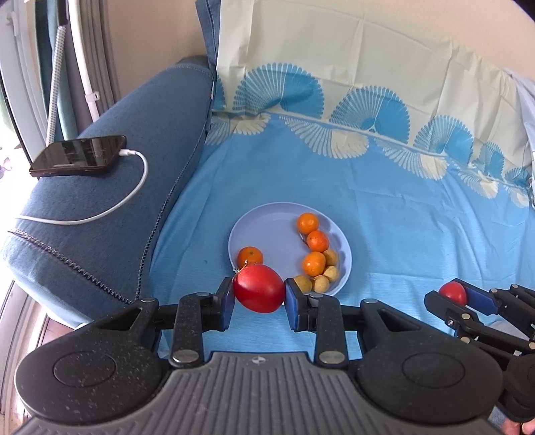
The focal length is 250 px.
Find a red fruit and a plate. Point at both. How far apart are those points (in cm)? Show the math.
Red fruit: pixel (259, 287), depth ≈ 13.4 cm
Plate: pixel (268, 228), depth ≈ 41.8 cm
Offset in the image plane ≈ 3.0 cm
Depth offset = 41.8 - 13.4 = 28.4 cm
Distance = √(offset in the image plane² + depth offset²) = √(3.0² + 28.4²) = 28.6 cm
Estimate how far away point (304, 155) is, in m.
0.57
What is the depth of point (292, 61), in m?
0.56
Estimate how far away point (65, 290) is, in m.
0.18
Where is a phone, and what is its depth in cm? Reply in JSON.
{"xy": [95, 154], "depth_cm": 26.6}
